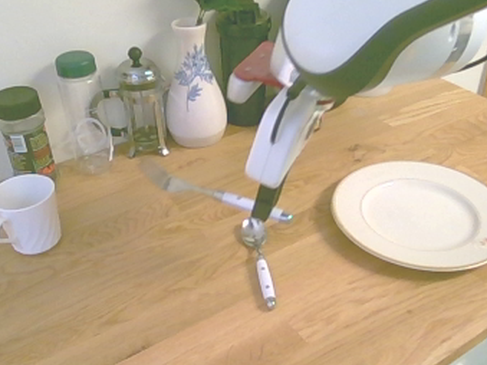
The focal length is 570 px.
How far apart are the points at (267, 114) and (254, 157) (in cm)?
4.2
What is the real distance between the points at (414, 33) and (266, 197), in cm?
31.8
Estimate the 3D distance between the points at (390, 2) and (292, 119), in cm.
16.5
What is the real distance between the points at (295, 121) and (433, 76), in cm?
12.0
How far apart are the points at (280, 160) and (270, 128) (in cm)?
3.1
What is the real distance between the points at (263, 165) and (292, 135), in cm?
4.1
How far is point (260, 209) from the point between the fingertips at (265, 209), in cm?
1.1
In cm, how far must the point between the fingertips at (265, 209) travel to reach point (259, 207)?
1.3
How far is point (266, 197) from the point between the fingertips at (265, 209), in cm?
2.9
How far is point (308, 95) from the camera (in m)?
0.541
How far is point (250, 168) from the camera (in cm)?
53.3
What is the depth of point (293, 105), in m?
0.516
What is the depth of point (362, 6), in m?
0.366
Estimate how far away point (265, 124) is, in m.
0.511
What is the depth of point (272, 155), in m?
0.519
